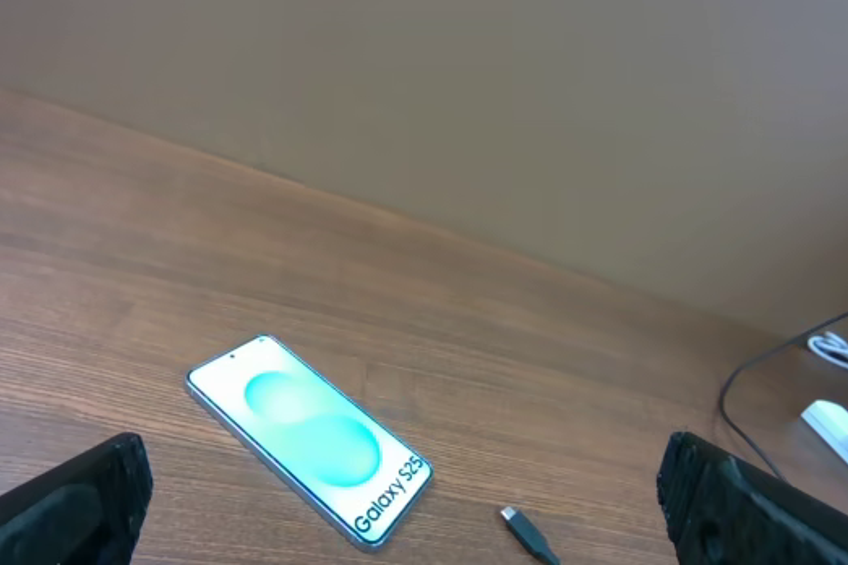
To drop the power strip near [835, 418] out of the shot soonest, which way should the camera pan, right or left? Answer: left
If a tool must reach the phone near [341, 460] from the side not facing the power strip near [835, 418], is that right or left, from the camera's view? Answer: left
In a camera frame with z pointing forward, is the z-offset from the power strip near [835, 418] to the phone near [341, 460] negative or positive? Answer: negative
